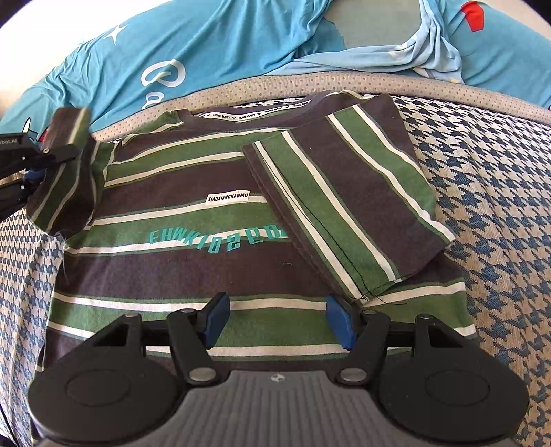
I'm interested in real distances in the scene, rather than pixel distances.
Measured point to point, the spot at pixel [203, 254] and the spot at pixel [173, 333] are 11.7 centimeters apart.
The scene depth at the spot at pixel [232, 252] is 18.3 centimeters.
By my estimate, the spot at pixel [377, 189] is 17.9 centimeters from the camera.
